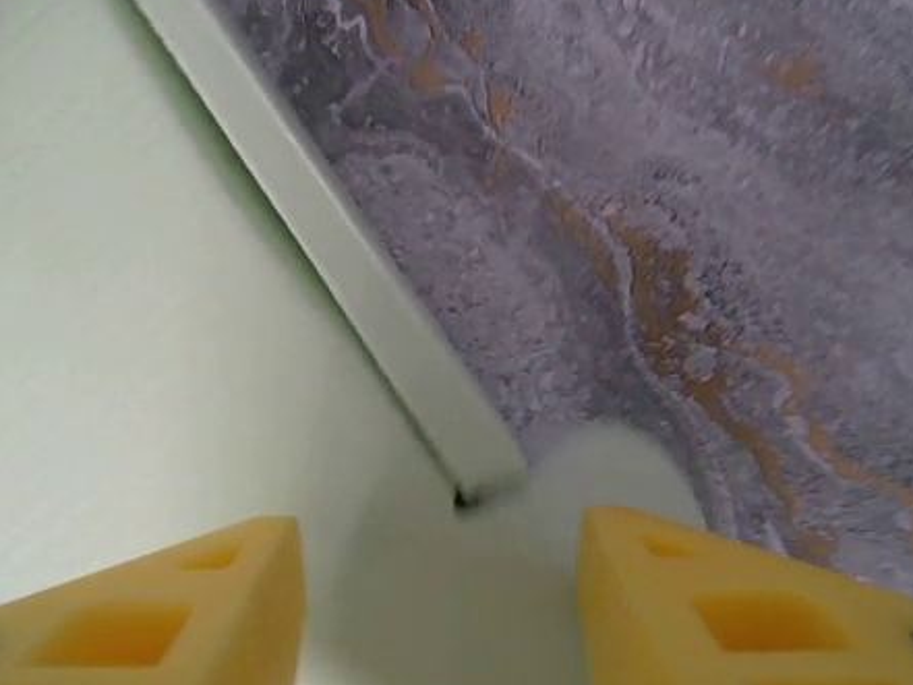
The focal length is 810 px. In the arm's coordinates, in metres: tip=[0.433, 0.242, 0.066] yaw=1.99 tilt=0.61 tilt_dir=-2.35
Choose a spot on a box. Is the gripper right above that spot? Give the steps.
Box: pixel (15, 284)
Spot straight below the gripper: (467, 521)
Offset right in the image ≈ -0.063 m
Offset up in the image ≈ 0.033 m
Image right, in the arm's axes = (cos(yaw), sin(yaw)) = (cos(1.99), sin(1.99)) = (-0.407, 0.913)
Image up, in the arm's axes = (-sin(yaw), cos(yaw)) = (-0.913, -0.407)
Move = offset right × image right + offset up × image up = -0.063 × (-0.407, 0.913) + 0.033 × (-0.913, -0.407) = (-0.004, -0.071) m
Target = tip + move = (0.433, 0.242) + (-0.004, -0.071) = (0.429, 0.171) m
Distance to move = √((-0.004)² + (-0.071)²) = 0.071 m
Lined up (within 0.02 m)? 0.071 ≥ 0.02, so no
